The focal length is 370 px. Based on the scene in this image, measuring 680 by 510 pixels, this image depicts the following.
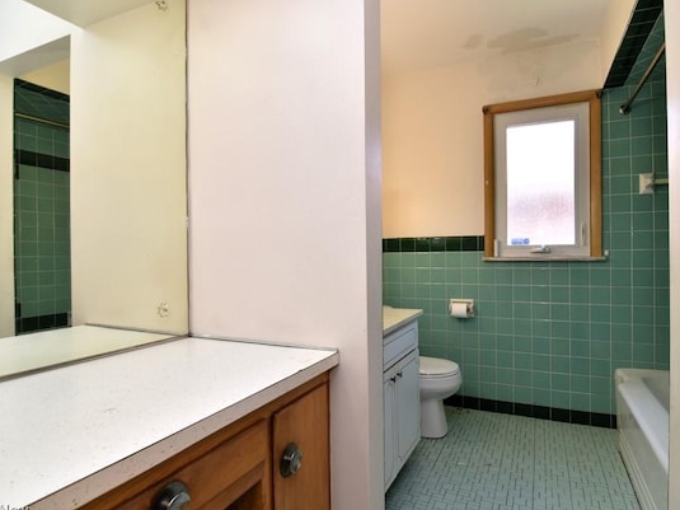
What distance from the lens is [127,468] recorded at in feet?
1.74

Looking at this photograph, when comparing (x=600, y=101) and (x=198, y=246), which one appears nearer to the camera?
(x=198, y=246)

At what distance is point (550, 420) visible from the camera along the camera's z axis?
231cm

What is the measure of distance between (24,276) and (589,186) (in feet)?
8.96

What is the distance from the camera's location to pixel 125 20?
50.4 inches

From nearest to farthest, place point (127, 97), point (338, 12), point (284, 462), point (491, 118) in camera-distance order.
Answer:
point (284, 462) < point (338, 12) < point (127, 97) < point (491, 118)

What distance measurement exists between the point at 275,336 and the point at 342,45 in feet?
2.80

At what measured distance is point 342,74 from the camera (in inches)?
39.8

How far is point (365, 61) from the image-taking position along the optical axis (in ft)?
3.25

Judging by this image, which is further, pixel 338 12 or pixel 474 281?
pixel 474 281

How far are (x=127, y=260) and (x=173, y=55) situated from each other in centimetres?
72

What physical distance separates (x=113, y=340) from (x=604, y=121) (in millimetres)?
2768

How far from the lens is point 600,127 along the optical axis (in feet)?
7.13

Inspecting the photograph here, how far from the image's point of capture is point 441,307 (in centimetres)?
263

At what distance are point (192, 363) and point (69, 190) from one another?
1.98ft

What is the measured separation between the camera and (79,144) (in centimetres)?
112

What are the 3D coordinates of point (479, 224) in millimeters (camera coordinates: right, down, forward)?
(992, -215, 2522)

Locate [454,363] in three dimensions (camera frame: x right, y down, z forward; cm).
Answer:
(76, 71, 236)

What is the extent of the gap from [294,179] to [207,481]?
0.76m

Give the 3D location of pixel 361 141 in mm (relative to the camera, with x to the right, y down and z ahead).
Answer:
(61, -306, 988)

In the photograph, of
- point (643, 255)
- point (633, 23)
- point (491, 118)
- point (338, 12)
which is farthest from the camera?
point (491, 118)

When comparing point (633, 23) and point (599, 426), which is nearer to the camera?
point (633, 23)

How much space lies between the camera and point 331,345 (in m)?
1.03
